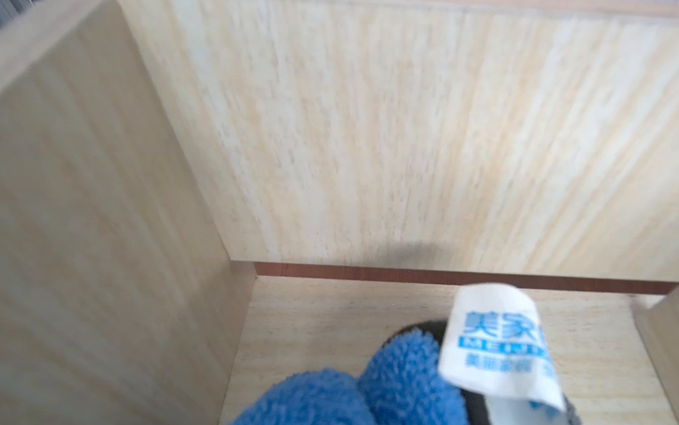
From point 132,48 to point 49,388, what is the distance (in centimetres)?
6.7

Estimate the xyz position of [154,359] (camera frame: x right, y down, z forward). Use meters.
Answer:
(-0.047, 0.036, 0.092)

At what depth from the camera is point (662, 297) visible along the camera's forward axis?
0.143m

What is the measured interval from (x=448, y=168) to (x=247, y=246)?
0.078 m

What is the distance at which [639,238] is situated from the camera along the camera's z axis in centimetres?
11.5

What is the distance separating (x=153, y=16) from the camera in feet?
0.284

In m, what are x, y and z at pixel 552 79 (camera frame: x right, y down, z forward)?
(0.052, -0.030, 0.082)

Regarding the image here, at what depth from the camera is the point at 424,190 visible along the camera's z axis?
0.110m

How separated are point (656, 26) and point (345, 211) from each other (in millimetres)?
89

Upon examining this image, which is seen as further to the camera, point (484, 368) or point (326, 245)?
point (326, 245)

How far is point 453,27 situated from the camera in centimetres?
7.9

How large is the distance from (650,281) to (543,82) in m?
0.121

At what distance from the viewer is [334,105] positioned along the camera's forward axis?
0.095 metres

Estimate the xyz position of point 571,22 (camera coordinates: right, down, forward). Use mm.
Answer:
(50, -38, 74)

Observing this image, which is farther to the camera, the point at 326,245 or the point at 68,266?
the point at 326,245

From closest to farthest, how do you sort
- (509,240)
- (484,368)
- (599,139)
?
(484,368), (599,139), (509,240)

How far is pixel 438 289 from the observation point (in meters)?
0.144

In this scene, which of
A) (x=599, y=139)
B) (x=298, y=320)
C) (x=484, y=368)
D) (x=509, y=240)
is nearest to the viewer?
(x=484, y=368)

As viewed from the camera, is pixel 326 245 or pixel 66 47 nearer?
pixel 66 47

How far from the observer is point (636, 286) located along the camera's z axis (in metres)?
0.149

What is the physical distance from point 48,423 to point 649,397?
198 mm

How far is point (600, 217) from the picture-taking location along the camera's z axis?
109 mm

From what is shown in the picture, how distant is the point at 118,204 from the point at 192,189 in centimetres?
2.7
